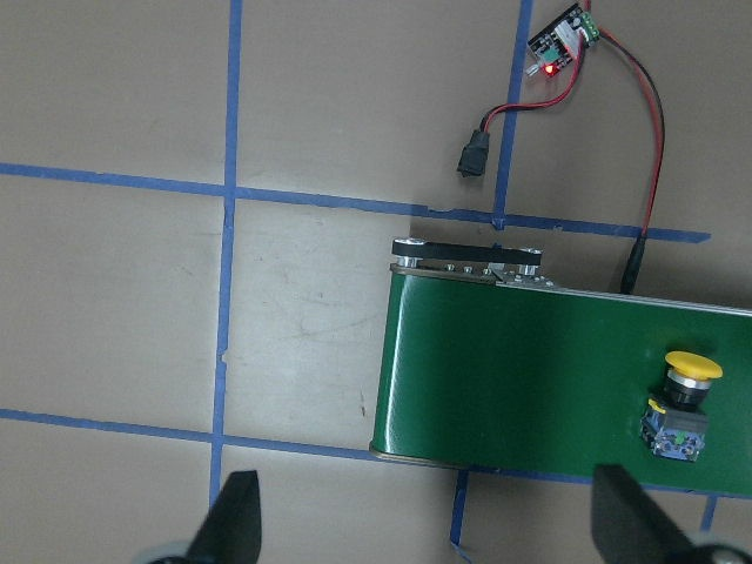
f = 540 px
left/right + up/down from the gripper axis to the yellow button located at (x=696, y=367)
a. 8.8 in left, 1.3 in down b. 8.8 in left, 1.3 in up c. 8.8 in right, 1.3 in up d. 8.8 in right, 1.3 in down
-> d
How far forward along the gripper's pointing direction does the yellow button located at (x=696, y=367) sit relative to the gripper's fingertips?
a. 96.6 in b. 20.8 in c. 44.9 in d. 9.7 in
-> d
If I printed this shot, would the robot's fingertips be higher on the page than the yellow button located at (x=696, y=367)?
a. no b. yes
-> a
